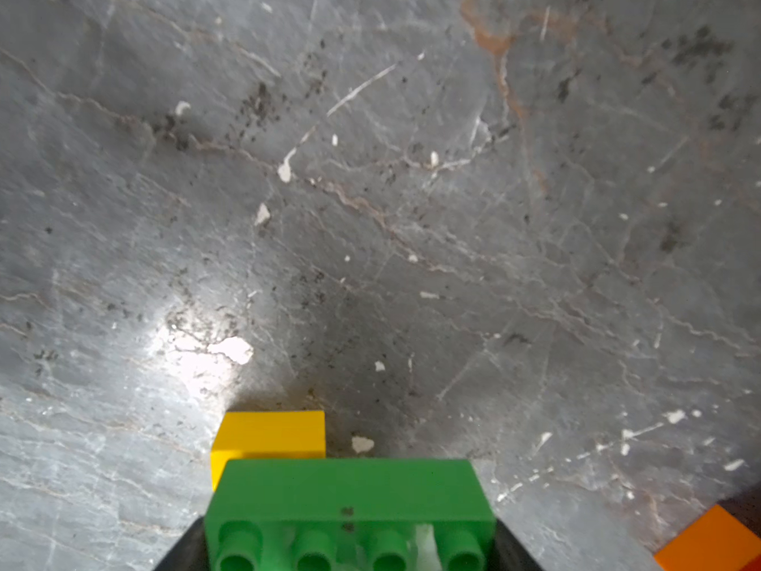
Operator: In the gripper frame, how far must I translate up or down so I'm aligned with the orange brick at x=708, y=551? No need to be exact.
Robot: down by 5 cm
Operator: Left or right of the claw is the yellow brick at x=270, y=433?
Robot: left
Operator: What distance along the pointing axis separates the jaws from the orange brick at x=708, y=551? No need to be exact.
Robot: 3 cm
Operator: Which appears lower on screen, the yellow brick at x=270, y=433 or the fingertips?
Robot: the fingertips
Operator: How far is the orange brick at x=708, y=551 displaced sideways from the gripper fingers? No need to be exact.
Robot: right by 13 cm
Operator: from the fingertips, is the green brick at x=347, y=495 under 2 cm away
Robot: yes
